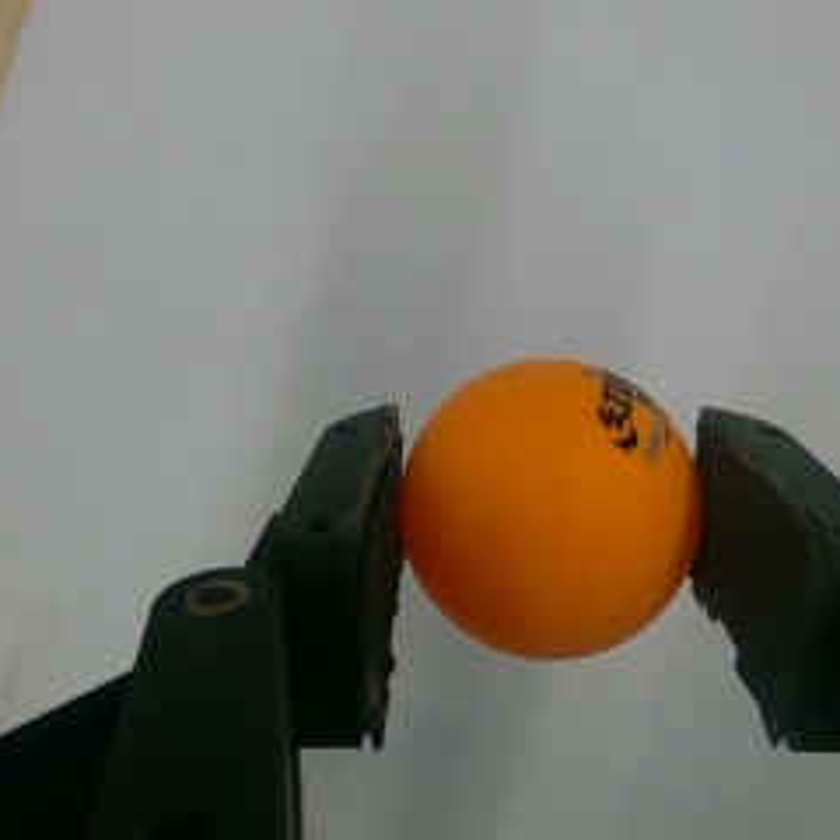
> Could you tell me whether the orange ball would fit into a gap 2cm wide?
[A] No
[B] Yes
[A]
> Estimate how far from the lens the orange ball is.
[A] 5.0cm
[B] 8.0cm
[B]
